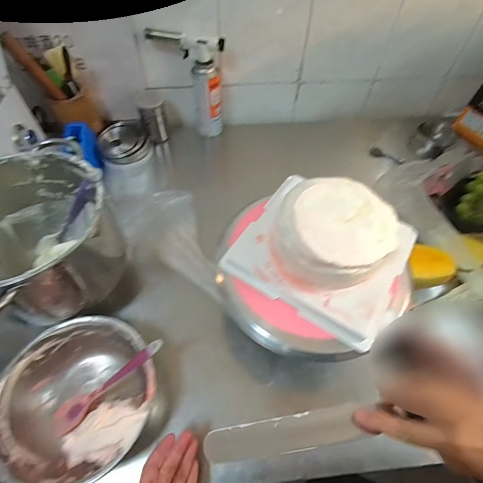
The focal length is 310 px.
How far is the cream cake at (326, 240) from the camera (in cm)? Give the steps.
Edges: (270, 233), (398, 233)
Real span ≈ 18.0 cm
Span in the image = 398 - 270 = 128 px
Distance from the camera = focal length × real span / span in the image = 310 × 18.0 / 128 = 43.6 cm
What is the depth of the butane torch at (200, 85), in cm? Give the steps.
Edges: (201, 37), (202, 135)
Real span ≈ 23.8 cm
Span in the image = √((202 - 201)² + (135 - 37)²) = 98 px
Distance from the camera = focal length × real span / span in the image = 310 × 23.8 / 98 = 75.3 cm
